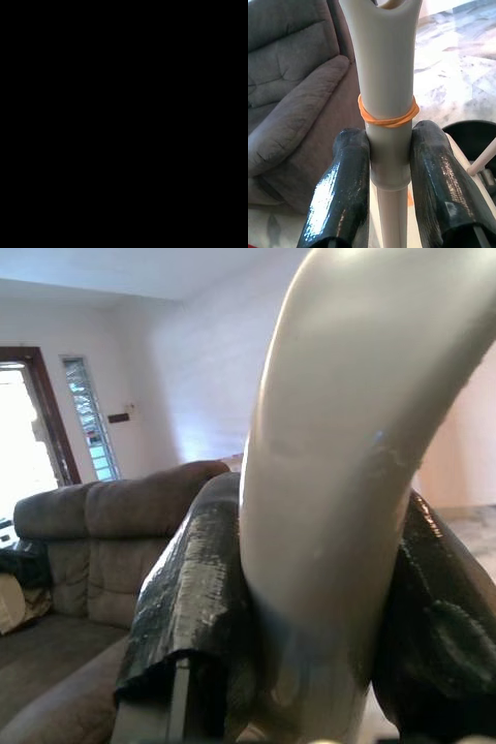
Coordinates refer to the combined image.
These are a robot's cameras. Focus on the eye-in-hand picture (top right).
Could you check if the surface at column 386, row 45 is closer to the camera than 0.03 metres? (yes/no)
No

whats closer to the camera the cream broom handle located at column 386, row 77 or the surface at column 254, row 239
The closer one is the cream broom handle located at column 386, row 77.

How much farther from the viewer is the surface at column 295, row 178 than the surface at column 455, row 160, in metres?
Approximately 0.707 metres.

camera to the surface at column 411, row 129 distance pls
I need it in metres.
Roughly 0.089 metres.

